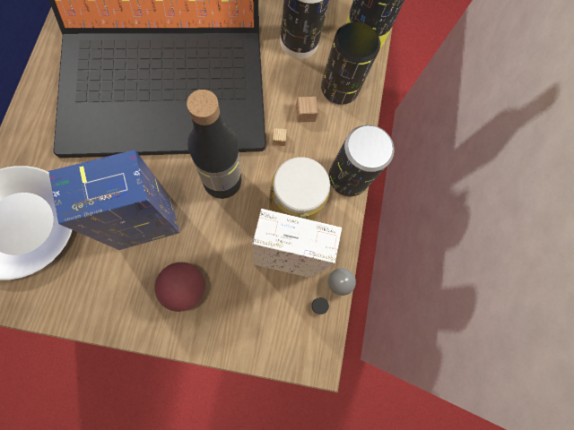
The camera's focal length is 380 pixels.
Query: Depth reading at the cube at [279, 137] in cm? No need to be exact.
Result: Roughly 60 cm.
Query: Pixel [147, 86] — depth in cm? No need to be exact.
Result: I'd estimate 61 cm.
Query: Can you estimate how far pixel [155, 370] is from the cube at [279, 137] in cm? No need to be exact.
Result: About 106 cm apart.
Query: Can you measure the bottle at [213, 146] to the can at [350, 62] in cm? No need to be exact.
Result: Approximately 24 cm.
